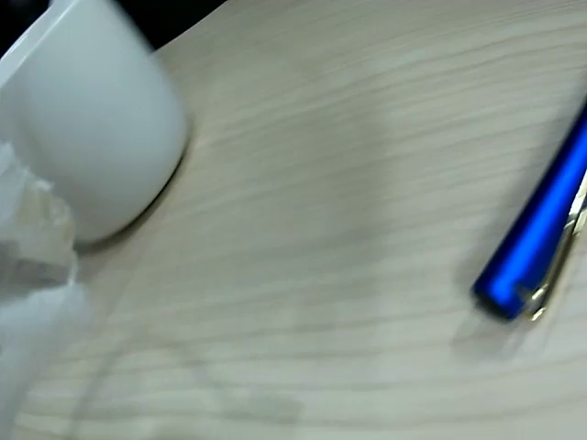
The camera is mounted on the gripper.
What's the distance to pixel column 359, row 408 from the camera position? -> Approx. 11.8 cm.
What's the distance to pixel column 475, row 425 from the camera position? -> Approx. 10.0 cm.
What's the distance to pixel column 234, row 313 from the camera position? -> Approx. 15.2 cm.
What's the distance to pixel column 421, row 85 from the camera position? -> Approx. 15.4 cm.
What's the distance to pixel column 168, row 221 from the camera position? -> Approx. 19.1 cm.
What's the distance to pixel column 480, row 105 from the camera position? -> Approx. 13.9 cm.
